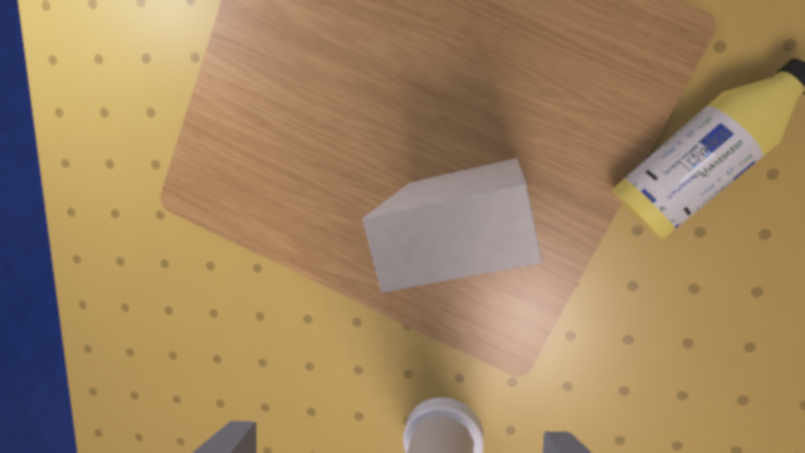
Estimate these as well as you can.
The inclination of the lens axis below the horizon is 75 degrees.
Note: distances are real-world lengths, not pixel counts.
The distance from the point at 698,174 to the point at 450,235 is 25 cm.
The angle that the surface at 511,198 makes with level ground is 0 degrees.
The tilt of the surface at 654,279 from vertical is 90 degrees.
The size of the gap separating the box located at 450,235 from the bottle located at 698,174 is 8 cm.
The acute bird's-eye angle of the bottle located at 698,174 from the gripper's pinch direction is 47 degrees.
